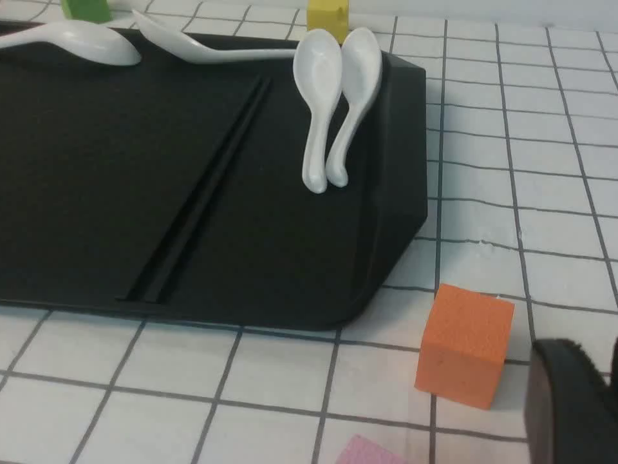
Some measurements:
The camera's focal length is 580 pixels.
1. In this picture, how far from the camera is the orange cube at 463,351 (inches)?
About 8.9 inches.
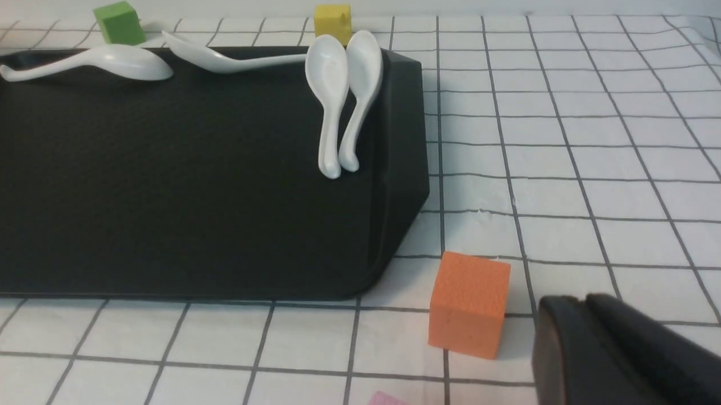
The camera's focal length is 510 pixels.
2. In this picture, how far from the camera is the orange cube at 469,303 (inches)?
About 9.1 inches.
